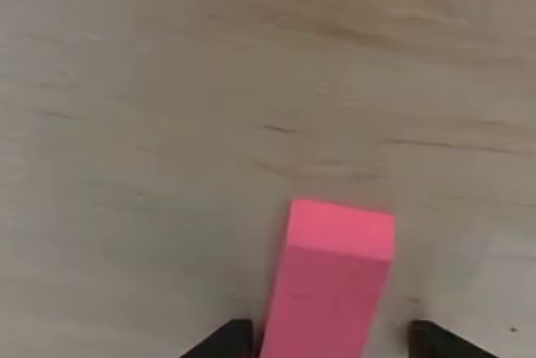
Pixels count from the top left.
Vertical end effector aim correction toward the pink eraser at pixel (325, 315) (wrist cam) ... up
distance from camera to the pink eraser at pixel (325, 315) (m) ... 0.096
